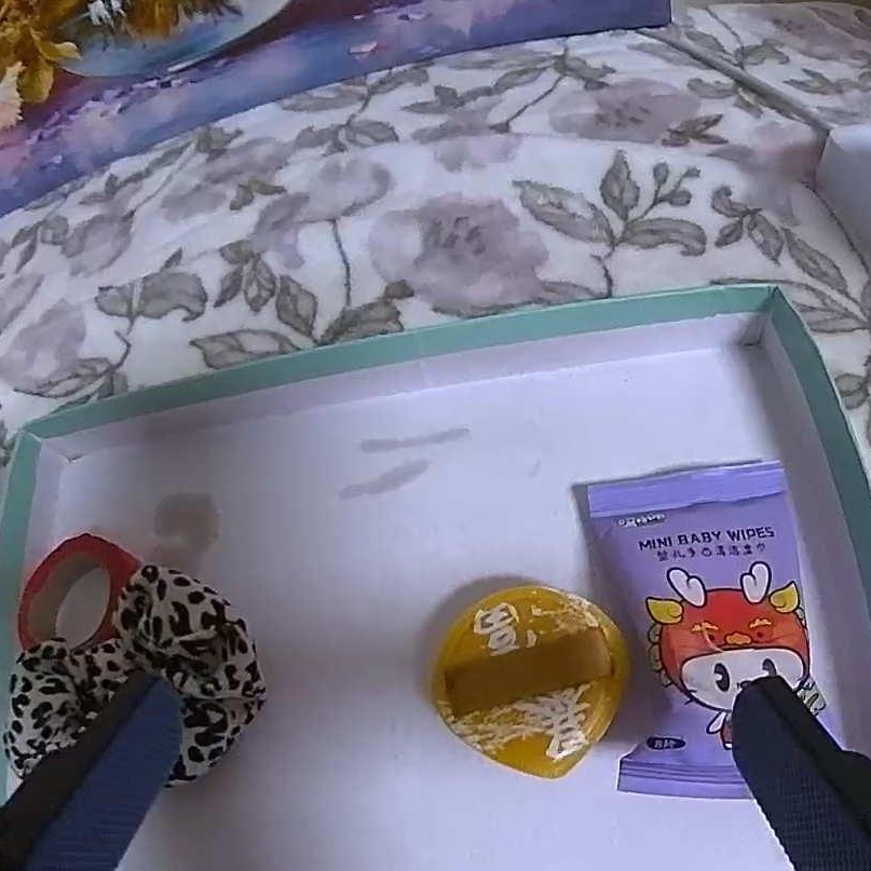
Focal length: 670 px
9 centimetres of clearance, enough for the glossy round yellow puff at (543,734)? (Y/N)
Y
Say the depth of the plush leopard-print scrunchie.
17.5 centimetres
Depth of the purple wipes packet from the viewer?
17.5 centimetres
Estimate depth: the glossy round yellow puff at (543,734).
16.2 centimetres
